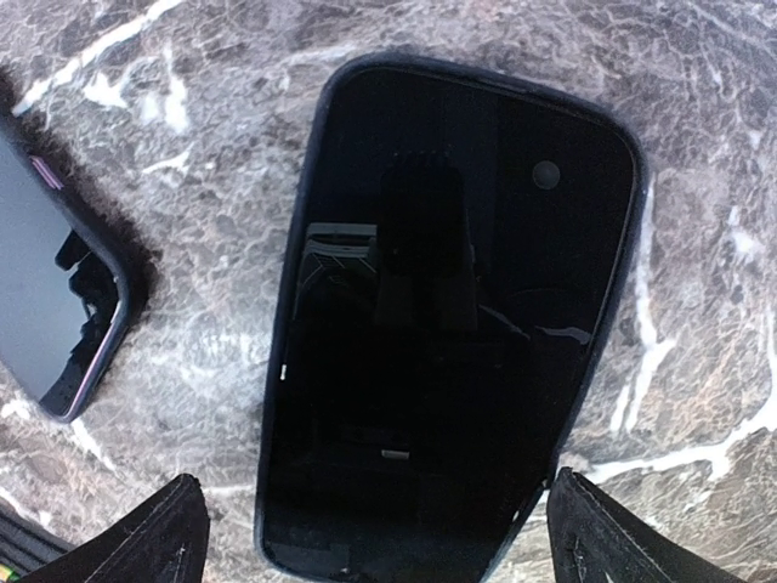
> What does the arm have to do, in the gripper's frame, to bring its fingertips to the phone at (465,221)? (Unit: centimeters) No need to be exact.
Right: 2 cm, up: 6 cm and forward: 3 cm
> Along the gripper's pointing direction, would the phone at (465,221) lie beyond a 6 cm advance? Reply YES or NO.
NO
